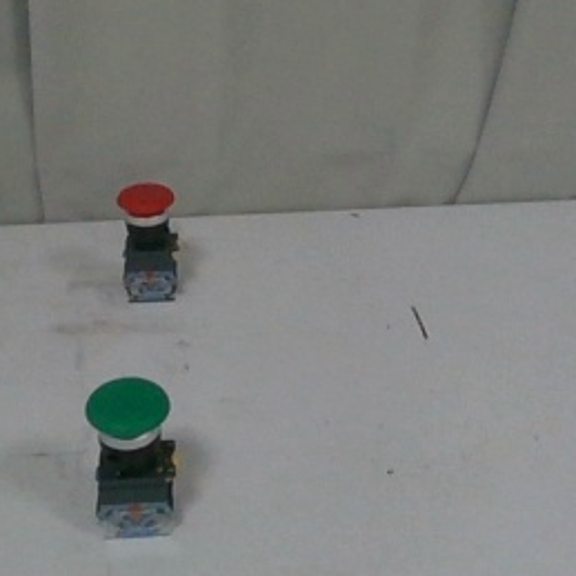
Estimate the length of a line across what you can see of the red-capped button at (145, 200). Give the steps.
Actual size ≈ 3.6 cm
Edges: (118, 200), (174, 200)
Size in pixels = 174 - 118 = 56 px
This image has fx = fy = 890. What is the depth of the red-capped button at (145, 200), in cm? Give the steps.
Distance from the camera = focal length * actual size / size in pixels = 890 * 3.6 / 56 = 57.2 cm
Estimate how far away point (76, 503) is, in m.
0.451
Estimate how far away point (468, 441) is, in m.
0.482
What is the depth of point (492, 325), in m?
0.574
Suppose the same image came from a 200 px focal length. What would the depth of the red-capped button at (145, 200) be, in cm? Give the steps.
Distance from the camera = focal length * actual size / size in pixels = 200 * 3.6 / 56 = 12.9 cm
